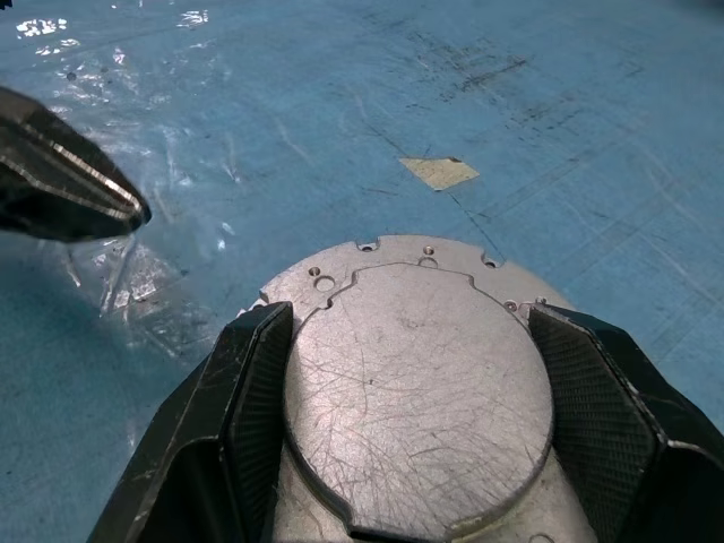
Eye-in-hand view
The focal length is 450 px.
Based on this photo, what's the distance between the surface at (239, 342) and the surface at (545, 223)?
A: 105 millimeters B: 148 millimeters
B

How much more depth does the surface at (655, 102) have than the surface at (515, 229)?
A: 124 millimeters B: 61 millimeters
B

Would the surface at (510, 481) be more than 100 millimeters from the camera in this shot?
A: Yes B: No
B

